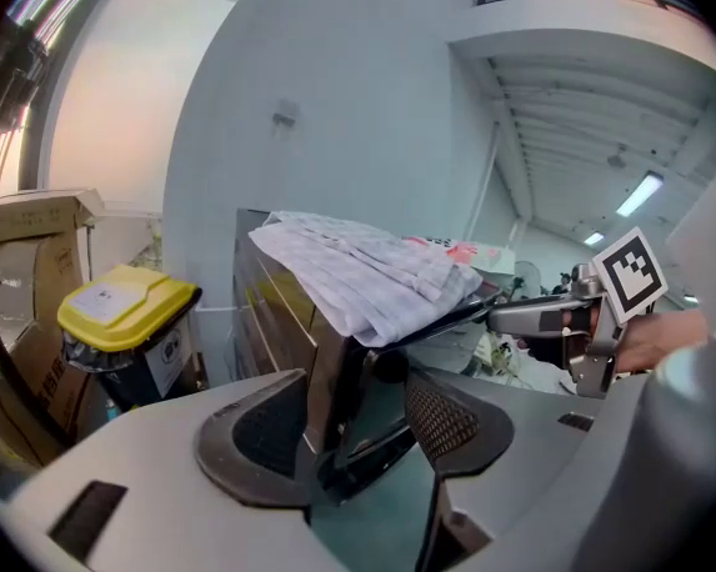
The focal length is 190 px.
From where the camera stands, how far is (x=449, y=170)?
1258 millimetres

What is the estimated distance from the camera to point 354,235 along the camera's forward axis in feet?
0.599

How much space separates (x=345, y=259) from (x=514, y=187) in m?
4.305

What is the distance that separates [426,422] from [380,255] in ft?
0.366

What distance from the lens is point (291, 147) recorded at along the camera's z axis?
2.062 ft

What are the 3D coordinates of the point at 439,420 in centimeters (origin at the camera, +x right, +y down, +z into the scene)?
(3.3, 5.5, 6.5)

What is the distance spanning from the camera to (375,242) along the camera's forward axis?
7.11 inches

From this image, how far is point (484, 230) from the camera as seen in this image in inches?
101.34

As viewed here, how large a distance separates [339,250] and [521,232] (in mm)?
5928

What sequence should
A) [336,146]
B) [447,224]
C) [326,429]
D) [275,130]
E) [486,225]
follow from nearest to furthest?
[326,429]
[275,130]
[336,146]
[447,224]
[486,225]

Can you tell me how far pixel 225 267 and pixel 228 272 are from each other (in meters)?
0.025

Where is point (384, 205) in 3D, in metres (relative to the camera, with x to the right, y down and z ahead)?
(0.155, -0.471, 1.044)

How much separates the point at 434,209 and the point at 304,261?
148.8 cm

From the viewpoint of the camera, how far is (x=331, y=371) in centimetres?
9.4

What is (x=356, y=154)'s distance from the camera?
0.799 m

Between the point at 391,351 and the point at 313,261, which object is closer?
the point at 391,351

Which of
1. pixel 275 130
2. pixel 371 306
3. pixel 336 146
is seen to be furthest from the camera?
pixel 336 146

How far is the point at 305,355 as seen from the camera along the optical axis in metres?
0.110

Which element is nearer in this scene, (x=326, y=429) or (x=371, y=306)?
(x=371, y=306)

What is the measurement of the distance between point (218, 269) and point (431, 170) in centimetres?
140.2

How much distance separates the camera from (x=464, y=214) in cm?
170.3

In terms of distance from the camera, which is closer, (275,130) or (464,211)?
(275,130)

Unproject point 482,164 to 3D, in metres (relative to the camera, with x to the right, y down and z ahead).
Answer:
(1.320, -1.266, 1.562)
